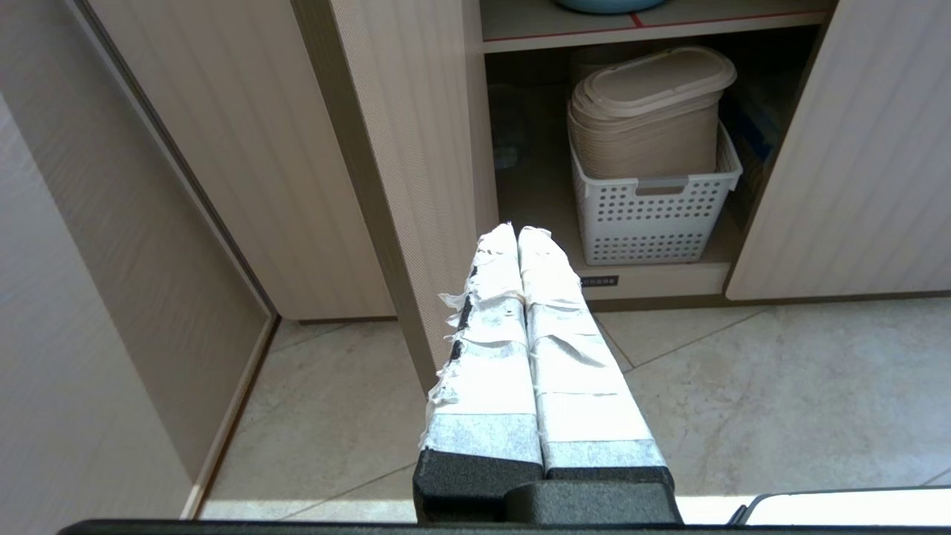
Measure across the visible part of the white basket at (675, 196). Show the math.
Physical size ≈ 24.5 cm
Edges: (578, 212), (733, 188)
Size in pixels = sqrt((733 - 578)^2 + (212 - 188)^2) = 157 px
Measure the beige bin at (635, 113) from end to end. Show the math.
Physical size ≈ 22.2 cm
Edges: (568, 117), (717, 109)
Size in pixels = sqrt((717 - 568)^2 + (117 - 109)^2) = 149 px
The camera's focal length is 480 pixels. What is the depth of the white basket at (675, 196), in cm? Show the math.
Depth = focal length * physical size / size in pixels = 480 * 24.5 / 157 = 74.9 cm
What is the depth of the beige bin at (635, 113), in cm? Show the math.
Depth = focal length * physical size / size in pixels = 480 * 22.2 / 149 = 71.5 cm
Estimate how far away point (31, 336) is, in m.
0.49
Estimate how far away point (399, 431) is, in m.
0.79
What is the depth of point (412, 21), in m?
0.28
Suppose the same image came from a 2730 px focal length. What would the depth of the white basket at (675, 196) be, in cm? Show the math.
Depth = focal length * physical size / size in pixels = 2730 * 24.5 / 157 = 426.0 cm
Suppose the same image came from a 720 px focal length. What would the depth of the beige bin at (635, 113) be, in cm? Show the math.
Depth = focal length * physical size / size in pixels = 720 * 22.2 / 149 = 107.3 cm
